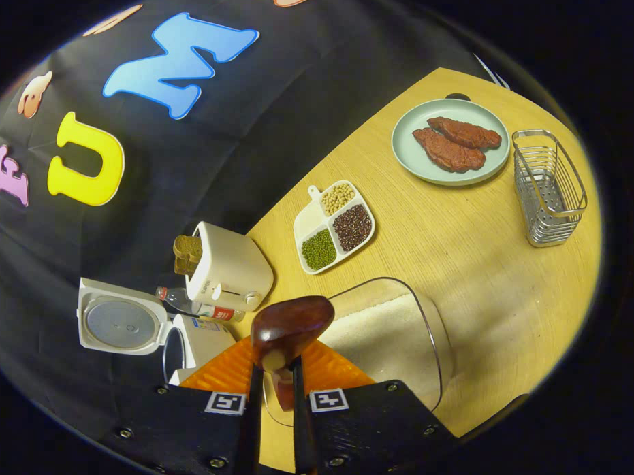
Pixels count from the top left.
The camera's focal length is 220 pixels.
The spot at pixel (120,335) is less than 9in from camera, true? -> No
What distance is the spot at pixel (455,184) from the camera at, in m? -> About 0.251m
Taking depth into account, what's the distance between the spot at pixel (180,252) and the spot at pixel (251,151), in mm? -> About 347mm
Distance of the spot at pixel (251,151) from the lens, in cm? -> About 52.2cm
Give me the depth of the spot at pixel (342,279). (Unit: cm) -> About 35.3cm
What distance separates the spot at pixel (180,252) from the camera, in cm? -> About 37.2cm
